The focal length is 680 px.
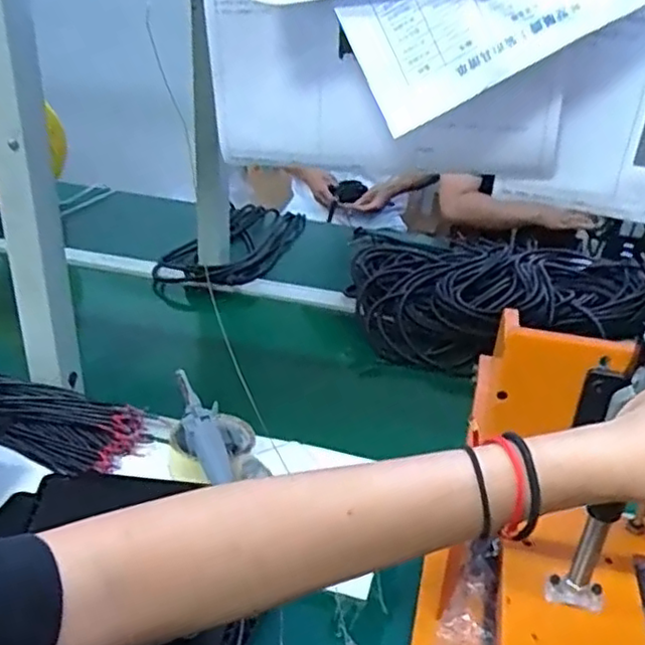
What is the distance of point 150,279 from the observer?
4.045 ft

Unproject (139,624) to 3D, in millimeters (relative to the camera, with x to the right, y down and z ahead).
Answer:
(-78, 128, 276)

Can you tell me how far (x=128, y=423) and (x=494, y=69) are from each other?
49.6cm

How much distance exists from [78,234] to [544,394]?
139.1cm

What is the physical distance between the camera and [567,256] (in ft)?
4.27

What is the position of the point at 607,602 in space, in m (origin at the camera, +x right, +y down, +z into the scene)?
(0.210, 0.206, 0.481)

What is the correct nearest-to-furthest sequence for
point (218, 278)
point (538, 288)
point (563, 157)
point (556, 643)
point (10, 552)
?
point (10, 552)
point (556, 643)
point (563, 157)
point (538, 288)
point (218, 278)

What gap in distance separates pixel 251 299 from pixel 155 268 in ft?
0.59

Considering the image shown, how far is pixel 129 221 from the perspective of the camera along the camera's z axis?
163.2 centimetres

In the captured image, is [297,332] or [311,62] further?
[297,332]

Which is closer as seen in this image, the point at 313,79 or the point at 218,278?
the point at 313,79

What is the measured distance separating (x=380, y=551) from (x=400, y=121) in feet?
1.09

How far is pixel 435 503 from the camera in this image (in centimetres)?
29.7

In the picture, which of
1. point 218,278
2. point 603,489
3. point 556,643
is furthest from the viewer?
point 218,278

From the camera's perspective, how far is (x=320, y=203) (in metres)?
2.14

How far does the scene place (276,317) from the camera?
1.29 meters

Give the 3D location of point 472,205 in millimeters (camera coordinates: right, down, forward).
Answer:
(408, -313, 1870)

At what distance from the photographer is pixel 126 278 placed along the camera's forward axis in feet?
4.10

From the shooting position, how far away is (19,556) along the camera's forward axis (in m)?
0.27

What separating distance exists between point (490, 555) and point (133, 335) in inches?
33.88

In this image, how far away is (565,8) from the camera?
1.594 ft

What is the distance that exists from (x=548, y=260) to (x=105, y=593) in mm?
1133

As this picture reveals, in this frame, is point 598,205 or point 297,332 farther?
point 297,332
